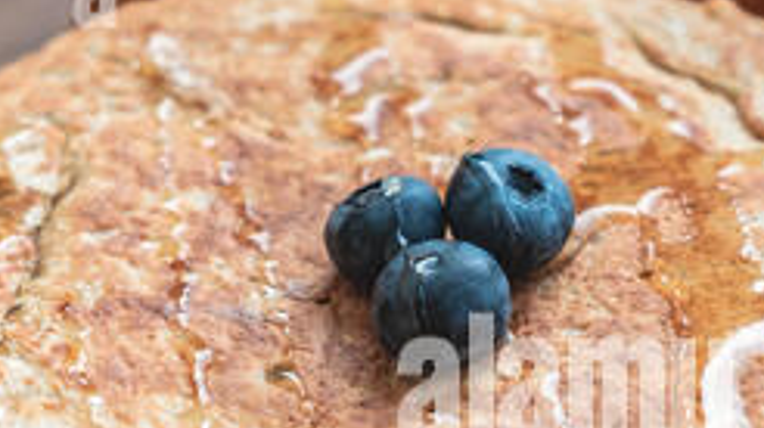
- Estimate the camera's range to the blueberry @ (x=439, y=296).
- 10.3 inches
- Depth-wise, the spot at pixel (x=467, y=401) or the spot at pixel (x=625, y=85): which comes first?
- the spot at pixel (x=467, y=401)
- how far between the blueberry @ (x=439, y=296) and the spot at pixel (x=175, y=370)
- 1.2 inches
- depth of the spot at pixel (x=175, y=370)
- 10.4 inches
- So is the spot at pixel (x=740, y=271) further from the camera than 4 inches, would you say? Return a boolean.
- true
- Using depth, how far is the spot at pixel (x=625, y=85) from the spot at pixel (x=467, y=401)?
- 2.4 inches
